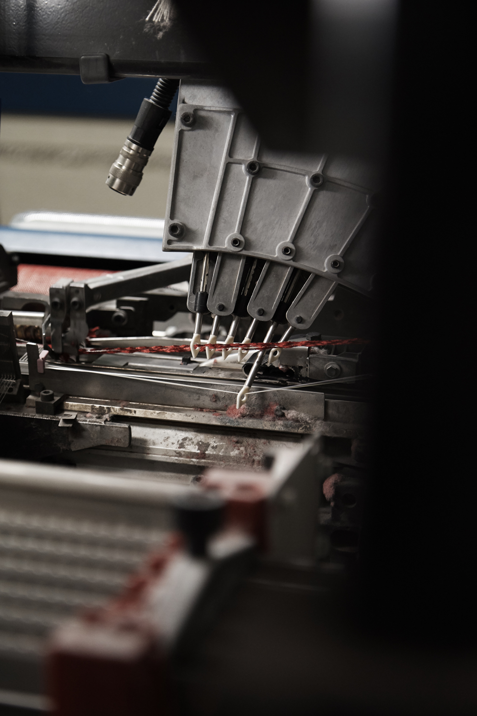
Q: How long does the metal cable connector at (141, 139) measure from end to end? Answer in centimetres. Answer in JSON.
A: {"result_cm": 11.6}
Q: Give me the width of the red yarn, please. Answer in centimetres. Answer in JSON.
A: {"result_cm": 0.4}
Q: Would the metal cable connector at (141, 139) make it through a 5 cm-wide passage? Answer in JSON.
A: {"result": true}
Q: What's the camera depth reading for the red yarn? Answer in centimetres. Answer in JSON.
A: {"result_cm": 91.4}
